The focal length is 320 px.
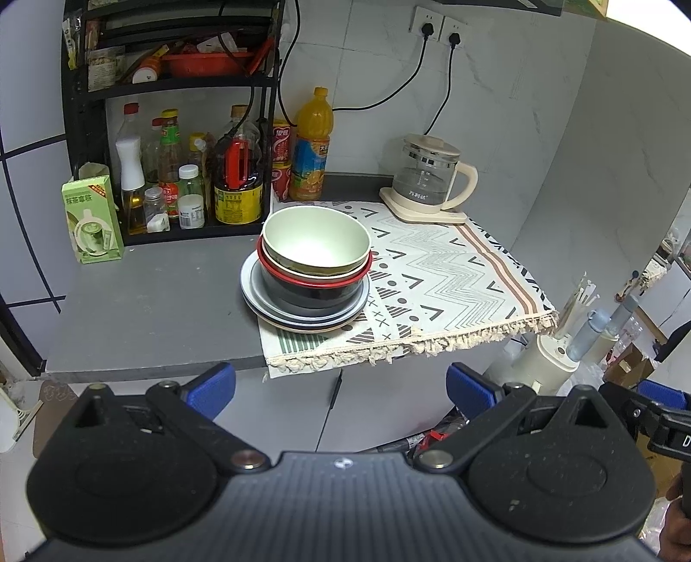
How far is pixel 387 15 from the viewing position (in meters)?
0.560

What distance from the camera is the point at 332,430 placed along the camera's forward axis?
2.487 feet

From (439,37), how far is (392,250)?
598mm

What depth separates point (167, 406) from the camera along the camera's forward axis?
7.7 centimetres

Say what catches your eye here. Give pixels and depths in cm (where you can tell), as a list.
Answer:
- red-rimmed black bowl (311, 290): 41.3 cm
- green carton (92, 219): 44.2 cm
- black wire rack (82, 130)
- pale green bowl (315, 242): 50.2 cm
- grey worktop (143, 316): 43.9 cm

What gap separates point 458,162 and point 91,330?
85.6cm

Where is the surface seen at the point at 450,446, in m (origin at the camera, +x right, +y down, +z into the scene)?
(0.025, 0.037, 0.065)

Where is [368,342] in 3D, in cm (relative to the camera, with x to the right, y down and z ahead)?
(4.0, 8.4, 48.4)

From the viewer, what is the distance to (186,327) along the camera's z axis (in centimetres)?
44.5

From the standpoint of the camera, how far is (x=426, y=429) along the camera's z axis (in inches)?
41.78

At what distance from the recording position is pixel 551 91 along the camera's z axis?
32.12 inches

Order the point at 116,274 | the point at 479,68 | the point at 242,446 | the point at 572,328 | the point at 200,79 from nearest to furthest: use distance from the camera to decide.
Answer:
the point at 242,446, the point at 200,79, the point at 116,274, the point at 479,68, the point at 572,328

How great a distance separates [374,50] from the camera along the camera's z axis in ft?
2.051

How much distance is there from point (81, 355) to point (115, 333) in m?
0.069

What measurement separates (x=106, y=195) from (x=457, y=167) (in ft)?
2.539

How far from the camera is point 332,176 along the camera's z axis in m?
0.830

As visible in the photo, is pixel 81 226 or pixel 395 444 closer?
pixel 81 226

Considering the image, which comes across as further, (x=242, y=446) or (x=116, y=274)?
(x=116, y=274)
